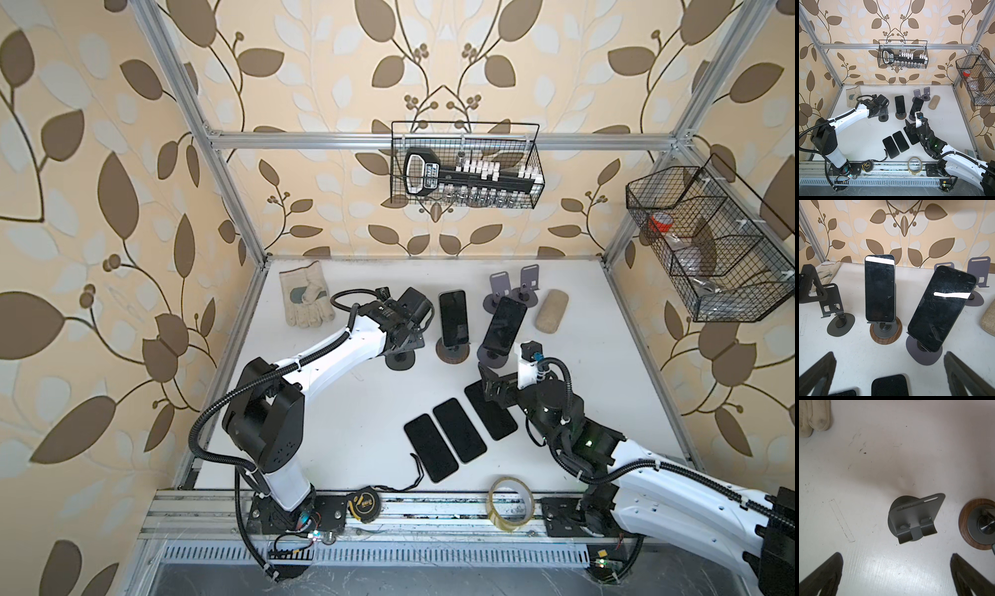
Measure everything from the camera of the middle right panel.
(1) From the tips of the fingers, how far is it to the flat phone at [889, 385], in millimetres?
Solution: 175 millimetres
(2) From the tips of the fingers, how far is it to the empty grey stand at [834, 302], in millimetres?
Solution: 262 millimetres
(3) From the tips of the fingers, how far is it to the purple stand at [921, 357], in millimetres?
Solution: 197 millimetres
